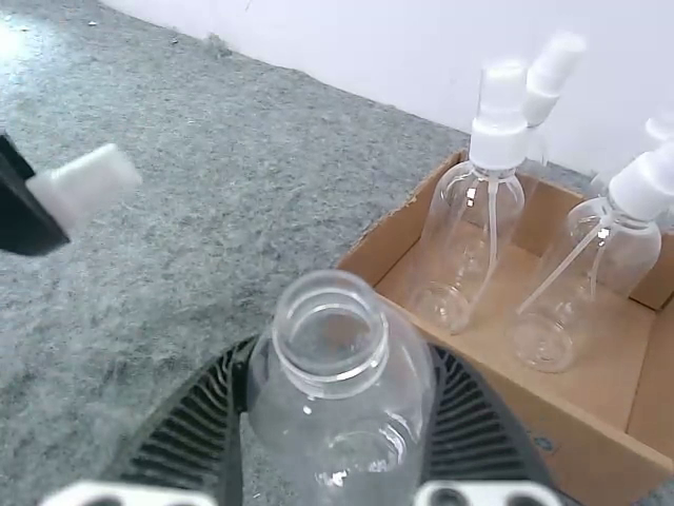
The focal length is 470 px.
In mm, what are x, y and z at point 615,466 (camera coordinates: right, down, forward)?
(106, 84, 187)

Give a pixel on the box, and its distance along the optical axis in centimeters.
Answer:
(589, 427), 18.4 centimeters

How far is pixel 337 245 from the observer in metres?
0.320

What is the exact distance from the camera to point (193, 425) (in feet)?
0.305

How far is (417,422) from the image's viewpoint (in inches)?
4.37

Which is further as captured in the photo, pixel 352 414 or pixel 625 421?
pixel 625 421

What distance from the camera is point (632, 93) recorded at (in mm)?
373

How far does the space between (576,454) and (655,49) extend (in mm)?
309

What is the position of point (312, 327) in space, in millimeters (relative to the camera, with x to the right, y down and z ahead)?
(-8, 17, 112)

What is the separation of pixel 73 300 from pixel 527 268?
28.0cm

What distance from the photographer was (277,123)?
16.91 inches

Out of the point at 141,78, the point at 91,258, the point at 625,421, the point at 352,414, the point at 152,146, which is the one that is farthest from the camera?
the point at 141,78

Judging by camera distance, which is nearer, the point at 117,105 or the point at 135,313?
the point at 135,313

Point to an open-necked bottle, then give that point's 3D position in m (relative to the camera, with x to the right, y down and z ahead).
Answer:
(334, 359), at (-0.003, 0.024, 0.109)

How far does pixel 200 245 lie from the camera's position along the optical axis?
306 mm

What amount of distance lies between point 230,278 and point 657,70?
0.347 metres

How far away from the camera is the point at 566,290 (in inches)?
9.89

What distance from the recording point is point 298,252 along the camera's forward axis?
1.020 ft

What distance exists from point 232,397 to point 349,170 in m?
0.301
